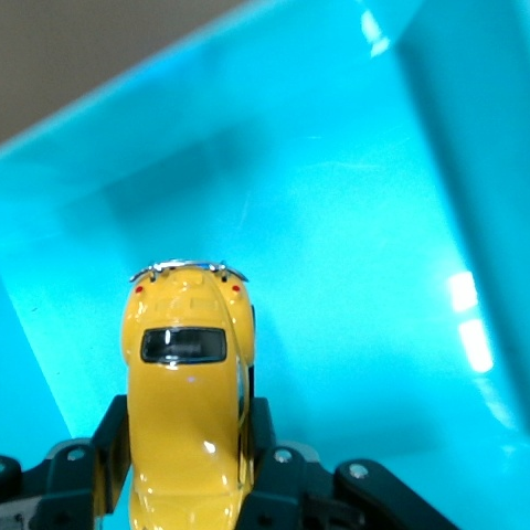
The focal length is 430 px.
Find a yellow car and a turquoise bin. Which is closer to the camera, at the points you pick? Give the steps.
Yellow car: pixel (188, 339), depth: about 13.0 cm
Turquoise bin: pixel (362, 151), depth: about 22.8 cm
Compare the depths: 13.0 < 22.8
Closer to the camera: yellow car
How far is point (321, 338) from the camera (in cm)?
25.4
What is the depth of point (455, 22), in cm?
15.4
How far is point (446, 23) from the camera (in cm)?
16.0
